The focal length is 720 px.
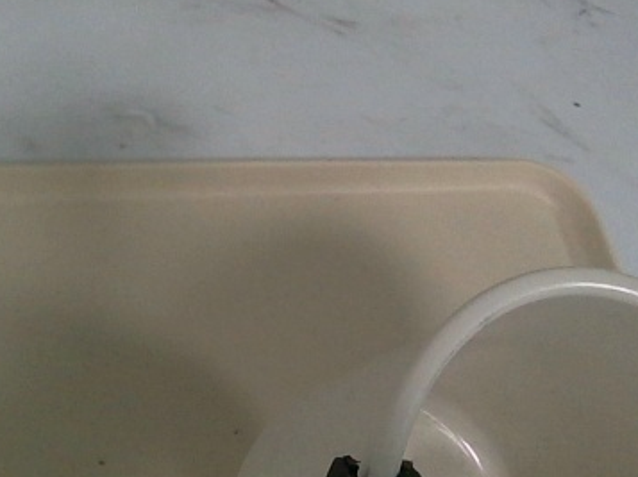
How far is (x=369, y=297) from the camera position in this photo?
263 millimetres

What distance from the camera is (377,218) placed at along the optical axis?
0.924 feet

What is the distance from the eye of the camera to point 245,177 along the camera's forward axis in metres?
0.26

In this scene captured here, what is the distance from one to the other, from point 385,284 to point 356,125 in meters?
0.07

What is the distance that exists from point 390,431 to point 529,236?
23.0 cm

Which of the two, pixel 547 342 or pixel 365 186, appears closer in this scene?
pixel 547 342

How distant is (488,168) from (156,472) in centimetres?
18.7

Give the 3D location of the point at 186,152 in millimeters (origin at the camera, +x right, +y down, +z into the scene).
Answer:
(-48, -31, 263)

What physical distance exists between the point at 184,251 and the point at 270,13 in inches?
4.87

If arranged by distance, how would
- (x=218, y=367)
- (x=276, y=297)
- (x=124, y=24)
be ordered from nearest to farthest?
(x=218, y=367) < (x=276, y=297) < (x=124, y=24)

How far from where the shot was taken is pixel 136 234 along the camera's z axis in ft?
0.78

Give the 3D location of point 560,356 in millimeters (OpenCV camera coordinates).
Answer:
(48, 24, 142)

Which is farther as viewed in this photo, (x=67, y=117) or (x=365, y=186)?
(x=365, y=186)

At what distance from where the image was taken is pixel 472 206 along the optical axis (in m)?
0.30

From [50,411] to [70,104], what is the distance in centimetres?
11.2

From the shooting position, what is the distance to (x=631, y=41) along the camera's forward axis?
0.41 meters

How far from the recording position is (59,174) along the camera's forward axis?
0.23 m

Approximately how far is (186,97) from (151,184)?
4.6 centimetres

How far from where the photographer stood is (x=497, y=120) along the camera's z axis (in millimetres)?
337

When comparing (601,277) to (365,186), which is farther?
(365,186)

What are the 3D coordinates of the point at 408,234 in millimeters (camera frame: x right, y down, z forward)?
(35, -1, 284)

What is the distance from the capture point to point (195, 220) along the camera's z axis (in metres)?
0.25

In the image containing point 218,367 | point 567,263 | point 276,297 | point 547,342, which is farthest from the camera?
point 567,263
